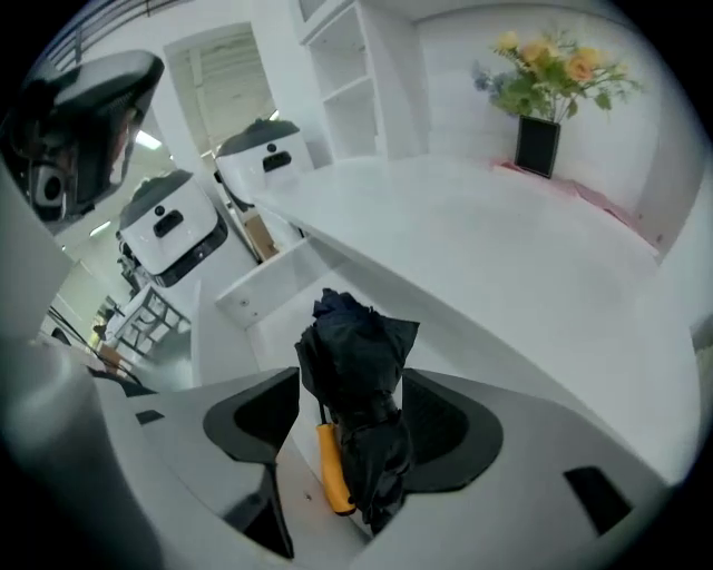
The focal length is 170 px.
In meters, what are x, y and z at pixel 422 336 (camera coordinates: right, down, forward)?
(0.091, 0.071, 0.218)

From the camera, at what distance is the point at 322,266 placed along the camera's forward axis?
1.044 feet

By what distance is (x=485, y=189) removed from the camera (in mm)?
215

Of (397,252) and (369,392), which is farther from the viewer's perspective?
(397,252)

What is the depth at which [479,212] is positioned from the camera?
0.17m

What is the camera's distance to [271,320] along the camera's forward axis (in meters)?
0.28

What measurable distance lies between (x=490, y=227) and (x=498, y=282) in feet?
0.27

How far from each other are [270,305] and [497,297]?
1.057 ft

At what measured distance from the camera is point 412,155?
0.46m

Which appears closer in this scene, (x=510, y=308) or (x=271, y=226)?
(x=510, y=308)

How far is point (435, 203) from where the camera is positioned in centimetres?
20.6

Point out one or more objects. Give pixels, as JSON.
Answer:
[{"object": "umbrella", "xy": [359, 353]}]

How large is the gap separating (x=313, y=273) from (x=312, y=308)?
0.07 metres

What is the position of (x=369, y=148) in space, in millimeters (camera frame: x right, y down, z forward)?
(57, -606, 623)

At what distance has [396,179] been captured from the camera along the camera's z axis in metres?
0.30

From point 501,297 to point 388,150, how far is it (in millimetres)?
506

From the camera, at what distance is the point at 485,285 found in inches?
4.41

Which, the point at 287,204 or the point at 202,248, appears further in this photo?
the point at 202,248
